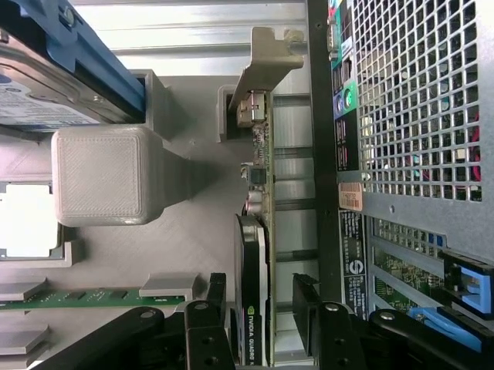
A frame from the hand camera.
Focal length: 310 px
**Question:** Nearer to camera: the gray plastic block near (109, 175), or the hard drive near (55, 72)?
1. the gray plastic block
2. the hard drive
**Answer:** 1

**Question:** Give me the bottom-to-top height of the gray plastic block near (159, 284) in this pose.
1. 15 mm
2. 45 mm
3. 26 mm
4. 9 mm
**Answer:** 3

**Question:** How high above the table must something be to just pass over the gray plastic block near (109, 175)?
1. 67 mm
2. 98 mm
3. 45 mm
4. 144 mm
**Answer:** 4

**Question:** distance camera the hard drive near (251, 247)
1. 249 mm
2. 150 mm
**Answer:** 2

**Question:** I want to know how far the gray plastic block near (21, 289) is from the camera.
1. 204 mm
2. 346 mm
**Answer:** 1

